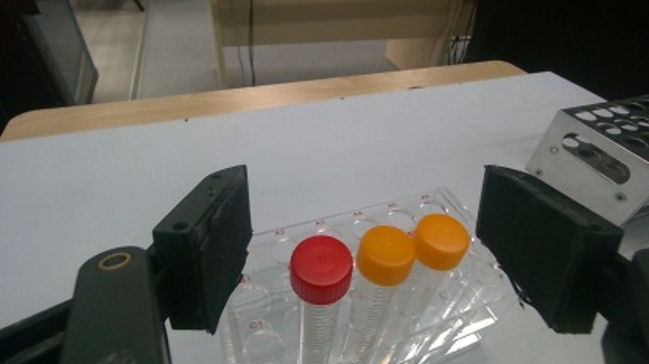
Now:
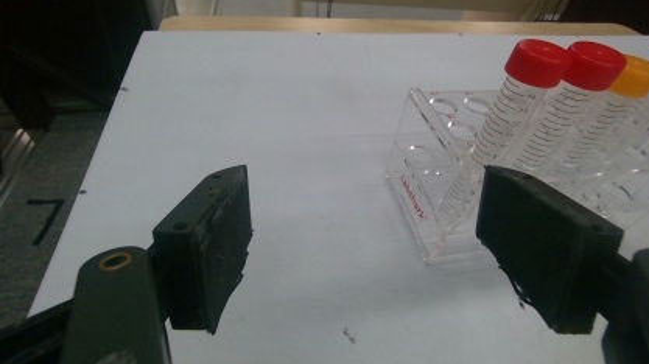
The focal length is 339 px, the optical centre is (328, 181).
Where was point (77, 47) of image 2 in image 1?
out of view
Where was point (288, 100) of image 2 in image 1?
[126, 222]
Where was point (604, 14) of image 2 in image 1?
[506, 37]
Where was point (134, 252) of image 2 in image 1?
on the gripper
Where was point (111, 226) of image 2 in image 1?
out of view
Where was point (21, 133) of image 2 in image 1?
out of view
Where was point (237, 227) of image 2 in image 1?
on the gripper
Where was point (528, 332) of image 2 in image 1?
out of view
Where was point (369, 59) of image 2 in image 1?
[236, 147]
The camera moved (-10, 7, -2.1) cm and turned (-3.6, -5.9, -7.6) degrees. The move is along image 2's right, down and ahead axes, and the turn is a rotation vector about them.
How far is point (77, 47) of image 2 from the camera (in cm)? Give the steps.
Same point in image 1: out of view, so can't triangulate
Depth by eye ≈ 111.7 cm
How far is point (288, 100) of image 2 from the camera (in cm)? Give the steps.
Same point in image 1: (126, 222)
Lens distortion: small
With the camera's turn undone = (126, 222) rotated by (3.6, 5.9, 7.6) degrees = (169, 176)
Shift in x = 169 - 288 = -119 px
Pixels from centre = 169 - 328 = -159 px
Depth = (focal length × move right - pixels from centre × move ahead) / shift = (339 × (-10) - (-159) × (-2.1)) / (-119) = (-3390 - 333.9) / (-119) = -3723.9 / (-119) = 31.3 cm
